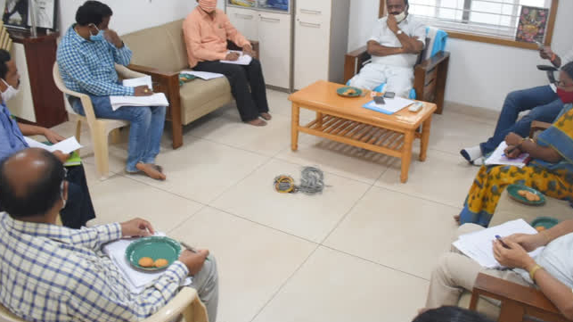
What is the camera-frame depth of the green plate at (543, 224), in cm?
232.5
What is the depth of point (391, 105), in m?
3.78
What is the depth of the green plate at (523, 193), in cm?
260.7
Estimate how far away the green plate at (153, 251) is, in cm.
194.4
